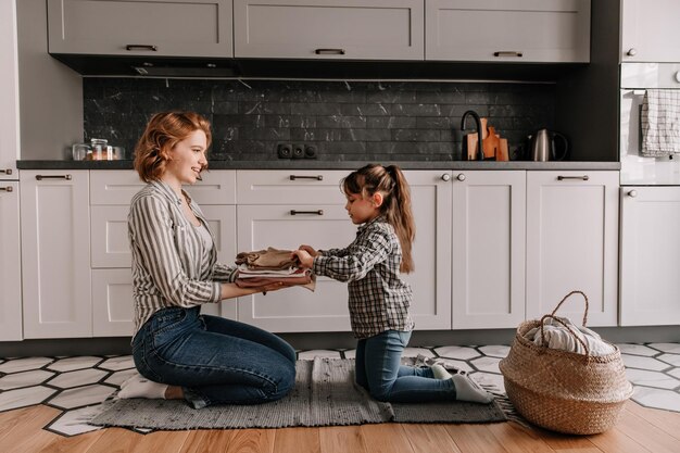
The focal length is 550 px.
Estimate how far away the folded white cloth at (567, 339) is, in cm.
168.8
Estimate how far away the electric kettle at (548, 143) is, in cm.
310.7
